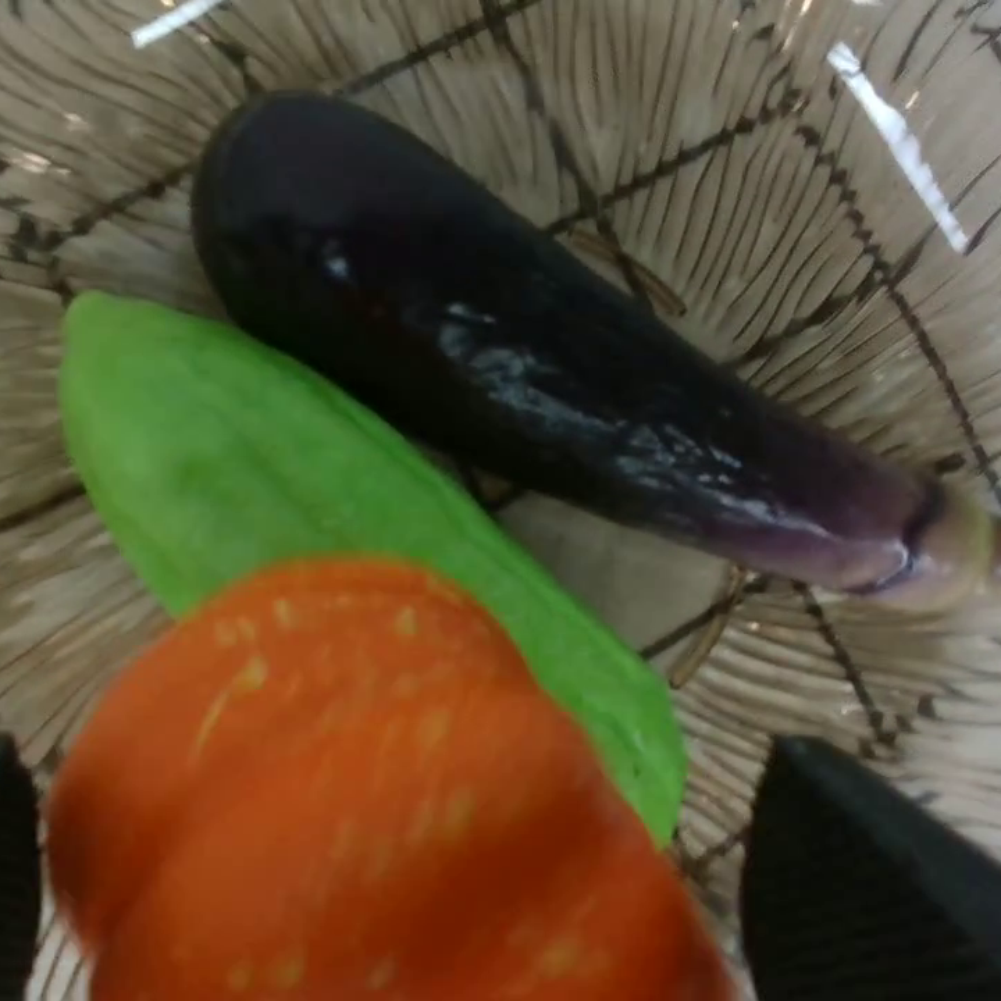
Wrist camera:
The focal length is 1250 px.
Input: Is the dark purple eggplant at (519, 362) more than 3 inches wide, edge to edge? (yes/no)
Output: No.
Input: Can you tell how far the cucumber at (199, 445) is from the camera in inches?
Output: 6.9 inches.
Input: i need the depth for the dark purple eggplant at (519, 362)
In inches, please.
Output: 7.1 inches.
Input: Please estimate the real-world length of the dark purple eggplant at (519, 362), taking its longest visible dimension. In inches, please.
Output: 4.9 inches.
